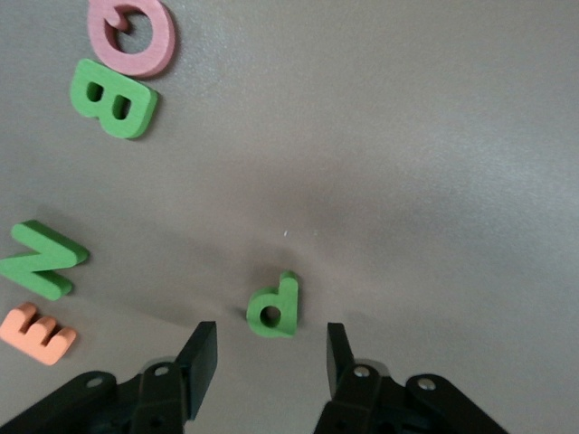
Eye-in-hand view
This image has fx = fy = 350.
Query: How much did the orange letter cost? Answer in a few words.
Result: Can't tell from the photo.
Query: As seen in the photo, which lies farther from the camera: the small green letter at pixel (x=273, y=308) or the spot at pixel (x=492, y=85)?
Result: small green letter at pixel (x=273, y=308)
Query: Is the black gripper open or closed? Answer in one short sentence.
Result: The gripper is open.
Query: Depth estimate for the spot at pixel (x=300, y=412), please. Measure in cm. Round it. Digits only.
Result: 20
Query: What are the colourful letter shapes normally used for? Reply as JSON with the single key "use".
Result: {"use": "learning the alphabet and spelling words"}
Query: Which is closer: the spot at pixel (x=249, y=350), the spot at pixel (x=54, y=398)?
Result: spot at pixel (x=54, y=398)
